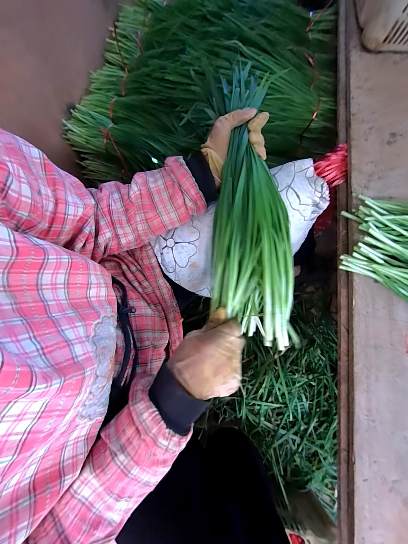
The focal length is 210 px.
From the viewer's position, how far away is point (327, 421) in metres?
0.55

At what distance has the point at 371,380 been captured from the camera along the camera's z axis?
0.31 m

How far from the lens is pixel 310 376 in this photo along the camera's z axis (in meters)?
0.54

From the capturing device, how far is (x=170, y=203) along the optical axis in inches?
12.06

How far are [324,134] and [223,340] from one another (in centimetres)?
63.7

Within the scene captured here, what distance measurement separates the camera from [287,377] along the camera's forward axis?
53.3 centimetres

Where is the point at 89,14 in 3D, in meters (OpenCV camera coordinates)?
(-0.321, -0.721, 0.599)

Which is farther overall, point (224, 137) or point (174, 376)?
point (224, 137)

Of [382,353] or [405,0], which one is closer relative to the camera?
[382,353]

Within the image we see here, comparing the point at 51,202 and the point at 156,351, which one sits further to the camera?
the point at 156,351

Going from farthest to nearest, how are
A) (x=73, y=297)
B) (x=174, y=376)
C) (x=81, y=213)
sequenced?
(x=81, y=213)
(x=174, y=376)
(x=73, y=297)

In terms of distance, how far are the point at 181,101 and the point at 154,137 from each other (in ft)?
0.36

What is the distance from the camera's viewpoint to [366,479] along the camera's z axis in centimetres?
28.3

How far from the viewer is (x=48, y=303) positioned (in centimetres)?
18.9

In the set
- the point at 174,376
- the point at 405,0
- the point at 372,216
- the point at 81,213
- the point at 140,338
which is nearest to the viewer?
the point at 174,376

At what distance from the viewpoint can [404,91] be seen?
1.487ft

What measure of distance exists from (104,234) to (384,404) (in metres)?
0.46

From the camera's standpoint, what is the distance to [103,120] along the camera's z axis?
0.56 metres

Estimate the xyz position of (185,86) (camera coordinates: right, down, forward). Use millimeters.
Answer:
(-46, -450, 519)

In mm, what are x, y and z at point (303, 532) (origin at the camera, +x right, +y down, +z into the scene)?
(193, 507, 416)

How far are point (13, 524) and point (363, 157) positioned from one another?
660mm

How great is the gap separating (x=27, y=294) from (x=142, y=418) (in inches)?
6.32

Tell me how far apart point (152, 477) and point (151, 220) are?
308 mm
